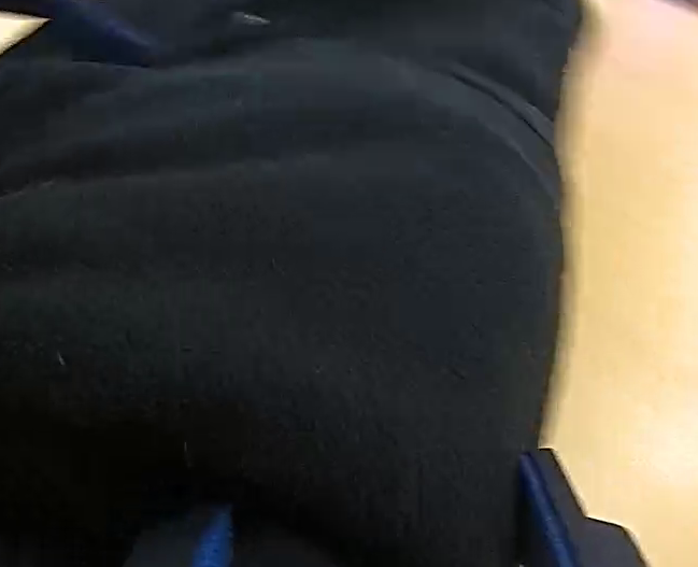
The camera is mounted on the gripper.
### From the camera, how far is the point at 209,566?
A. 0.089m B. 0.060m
A

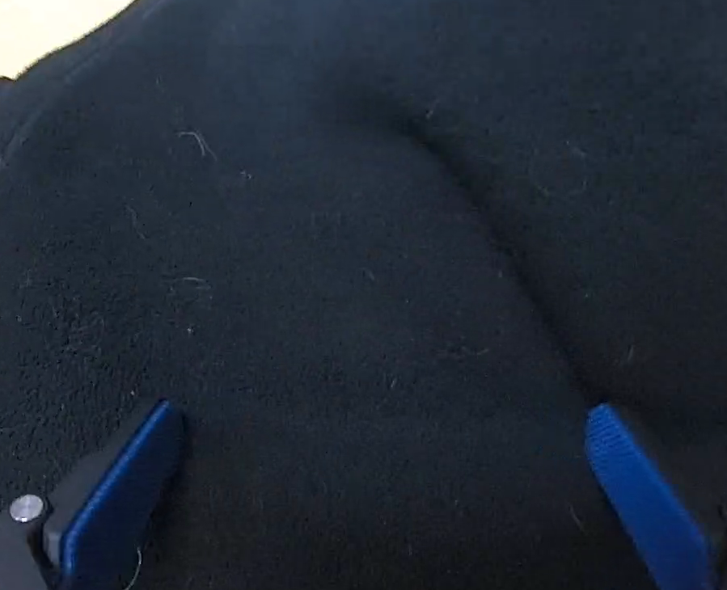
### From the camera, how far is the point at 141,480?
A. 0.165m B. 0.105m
B

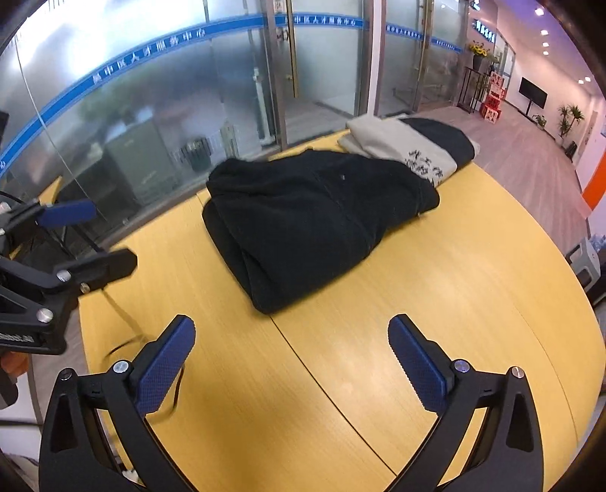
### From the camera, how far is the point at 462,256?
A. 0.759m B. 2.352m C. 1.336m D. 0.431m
D

